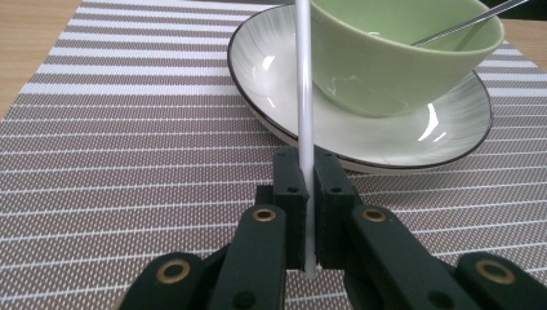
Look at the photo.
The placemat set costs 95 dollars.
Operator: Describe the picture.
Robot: A dark gripper holds a thin white stick over a striped placemat, with a green bowl on a white plate behind it.
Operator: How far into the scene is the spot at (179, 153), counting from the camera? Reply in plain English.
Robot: In this image, the depth of the spot at (179, 153) is roughly 169 millimeters.
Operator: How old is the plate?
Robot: Can't tell from the photo.
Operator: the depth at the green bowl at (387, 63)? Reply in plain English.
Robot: The green bowl at (387, 63) has a depth from the camera of 138 millimeters.
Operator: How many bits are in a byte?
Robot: Eight bits
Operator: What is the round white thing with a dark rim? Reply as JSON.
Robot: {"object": "plate"}
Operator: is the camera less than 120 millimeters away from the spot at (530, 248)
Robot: no
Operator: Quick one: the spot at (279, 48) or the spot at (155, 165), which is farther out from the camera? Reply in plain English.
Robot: When the spot at (155, 165) and the spot at (279, 48) are compared by camera distance, the farther is the spot at (279, 48).
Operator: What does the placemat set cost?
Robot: The placemat set costs 95 dollars.
